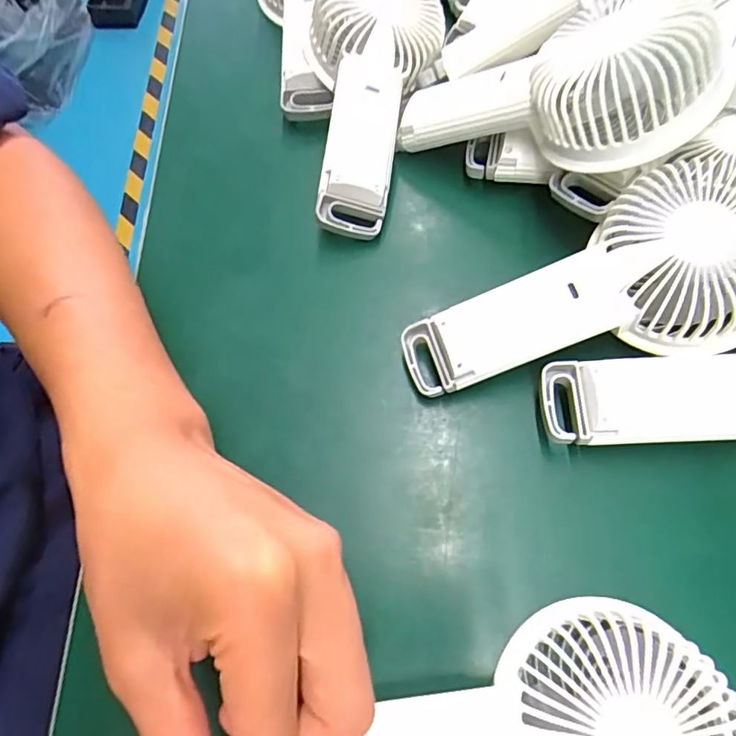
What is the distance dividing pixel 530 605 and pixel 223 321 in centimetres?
21.3

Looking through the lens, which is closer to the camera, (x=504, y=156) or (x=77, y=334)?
(x=77, y=334)

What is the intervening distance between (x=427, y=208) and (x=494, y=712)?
26.4cm

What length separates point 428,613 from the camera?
234 millimetres

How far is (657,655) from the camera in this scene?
181mm

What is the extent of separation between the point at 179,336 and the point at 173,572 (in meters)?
0.17

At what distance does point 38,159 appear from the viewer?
284mm

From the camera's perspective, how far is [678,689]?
0.580ft

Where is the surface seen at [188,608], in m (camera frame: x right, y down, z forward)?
(-0.051, 0.068, 0.151)

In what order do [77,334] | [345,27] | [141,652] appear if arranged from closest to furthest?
[141,652], [77,334], [345,27]

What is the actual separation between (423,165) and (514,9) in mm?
117

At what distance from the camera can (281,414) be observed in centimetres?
28.1

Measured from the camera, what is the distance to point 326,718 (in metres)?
0.16

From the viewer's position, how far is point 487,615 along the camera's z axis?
229 mm

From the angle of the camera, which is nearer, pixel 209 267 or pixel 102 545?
pixel 102 545

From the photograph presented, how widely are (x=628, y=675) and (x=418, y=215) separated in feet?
0.83

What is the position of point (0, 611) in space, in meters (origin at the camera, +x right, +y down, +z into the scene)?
(-0.201, 0.134, 0.297)

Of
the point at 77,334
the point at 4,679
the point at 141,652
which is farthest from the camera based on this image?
the point at 4,679

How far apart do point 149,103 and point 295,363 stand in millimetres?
1398

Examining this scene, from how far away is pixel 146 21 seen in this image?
1519 millimetres

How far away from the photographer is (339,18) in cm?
32.0

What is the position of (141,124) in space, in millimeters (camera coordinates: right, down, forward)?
(-578, -625, 1390)

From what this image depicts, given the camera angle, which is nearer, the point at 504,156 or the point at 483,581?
the point at 483,581
